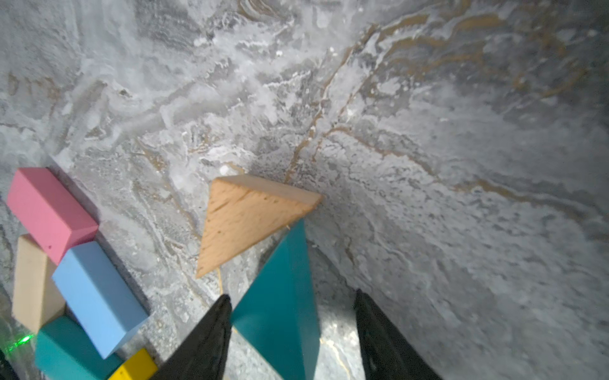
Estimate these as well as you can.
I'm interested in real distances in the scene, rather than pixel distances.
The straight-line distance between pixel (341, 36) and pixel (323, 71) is 1.5 cm.
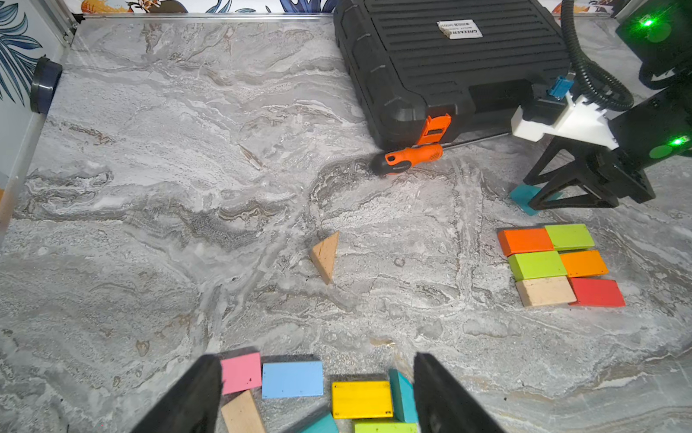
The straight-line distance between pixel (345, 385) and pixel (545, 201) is 33.2 cm.
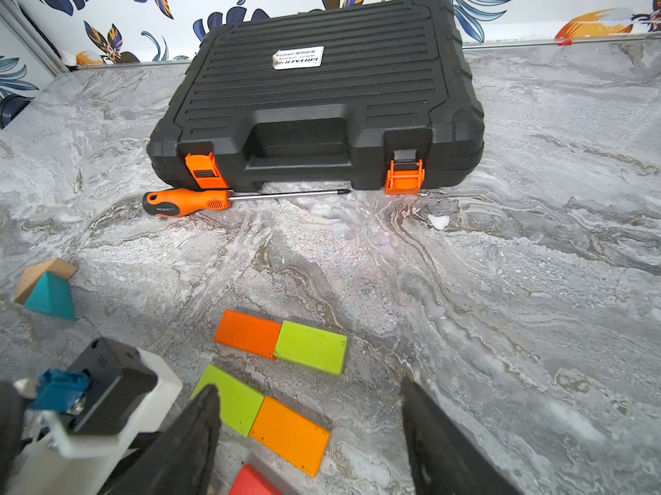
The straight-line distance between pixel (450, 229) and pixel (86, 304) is 41.3 cm.
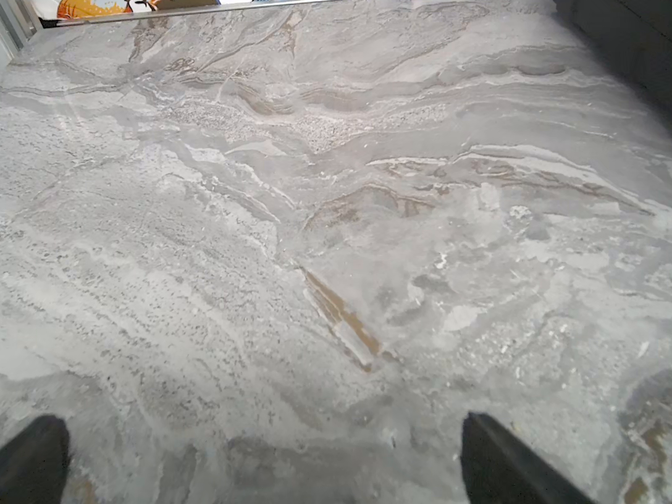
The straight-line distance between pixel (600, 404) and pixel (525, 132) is 14.1 cm.
